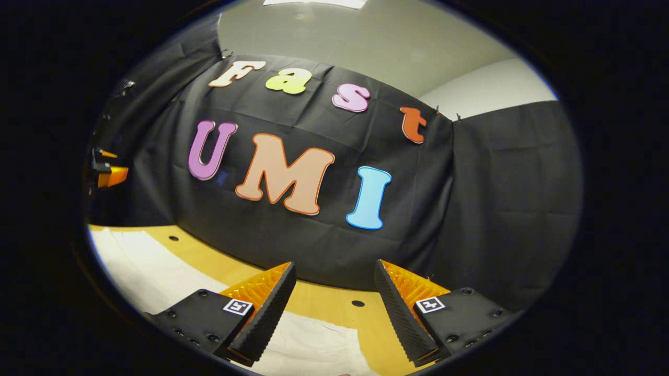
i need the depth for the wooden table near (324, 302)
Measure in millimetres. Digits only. 499
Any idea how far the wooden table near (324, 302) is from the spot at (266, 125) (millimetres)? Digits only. 852
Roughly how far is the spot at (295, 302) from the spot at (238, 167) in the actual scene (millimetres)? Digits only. 637
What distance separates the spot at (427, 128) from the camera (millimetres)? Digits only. 852
